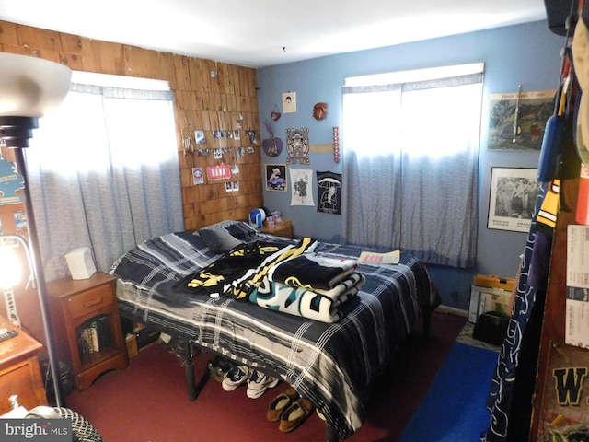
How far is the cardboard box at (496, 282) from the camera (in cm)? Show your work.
Edge pixels: (473, 277), (515, 284)
Physical span parallel to the image plane ~ 34.4 cm
Span in the image = sqrt((515 - 473)**2 + (284 - 277)**2) = 43 px
Focal length ~ 370 px
Depth = focal length * physical span / span in the image = 370 * 34.4 / 43 = 296.0 cm
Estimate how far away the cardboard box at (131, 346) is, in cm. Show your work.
Edge pixels: (129, 333), (134, 357)
Physical span parallel to the image plane ~ 18.8 cm
Span in the image = sqrt((134 - 129)**2 + (357 - 333)**2) = 25 px
Depth = focal length * physical span / span in the image = 370 * 18.8 / 25 = 278.2 cm
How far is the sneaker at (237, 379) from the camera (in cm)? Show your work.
Edge pixels: (221, 386), (249, 368)
Physical span parallel to the image plane ~ 22.0 cm
Span in the image = sqrt((249 - 221)**2 + (386 - 368)**2) = 33 px
Depth = focal length * physical span / span in the image = 370 * 22.0 / 33 = 246.7 cm
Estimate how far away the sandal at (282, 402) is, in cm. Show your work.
Edge pixels: (293, 388), (267, 420)
Physical span parallel to the image plane ~ 24.0 cm
Span in the image = sqrt((293 - 267)**2 + (420 - 388)**2) = 41 px
Depth = focal length * physical span / span in the image = 370 * 24.0 / 41 = 216.6 cm
